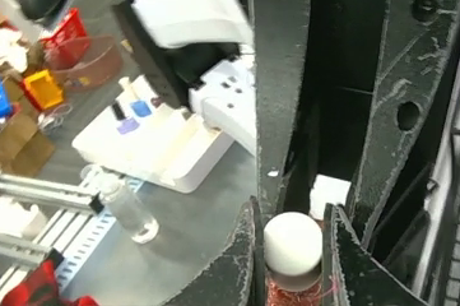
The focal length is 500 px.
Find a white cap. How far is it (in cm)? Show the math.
Pixel: (292, 236)
Edges: (293, 212), (293, 291)
Apparent size = 291 − 212 = 79 px
Actual size ≈ 2.1 cm
Depth = focal length × actual size ÷ apparent size = 500 × 2.1 ÷ 79 = 13.3 cm
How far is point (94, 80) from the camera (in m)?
2.85
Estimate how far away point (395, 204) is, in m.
0.18
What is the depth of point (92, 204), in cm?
76.0
